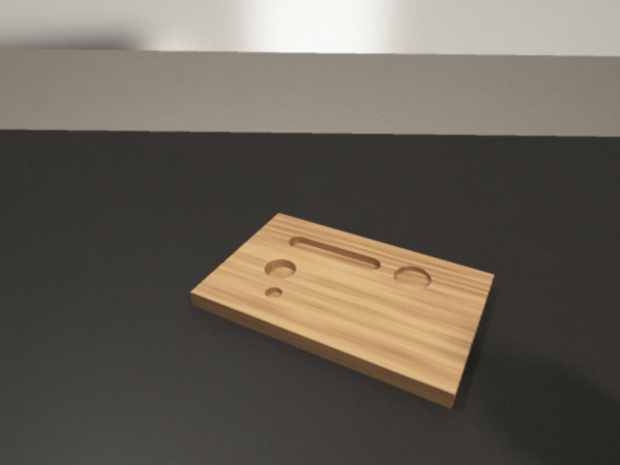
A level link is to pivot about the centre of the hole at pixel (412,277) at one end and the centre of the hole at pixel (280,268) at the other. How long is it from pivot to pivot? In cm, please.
9.8
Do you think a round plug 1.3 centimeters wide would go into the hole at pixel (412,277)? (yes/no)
yes
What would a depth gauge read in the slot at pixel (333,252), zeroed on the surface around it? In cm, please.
0.6
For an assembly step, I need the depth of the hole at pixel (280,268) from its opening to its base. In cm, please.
0.7
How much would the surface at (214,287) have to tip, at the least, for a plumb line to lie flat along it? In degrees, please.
90
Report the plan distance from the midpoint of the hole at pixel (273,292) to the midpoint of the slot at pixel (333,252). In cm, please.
6.6
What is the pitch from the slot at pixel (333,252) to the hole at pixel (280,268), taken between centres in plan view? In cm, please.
4.6
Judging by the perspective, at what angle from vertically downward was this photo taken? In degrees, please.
57
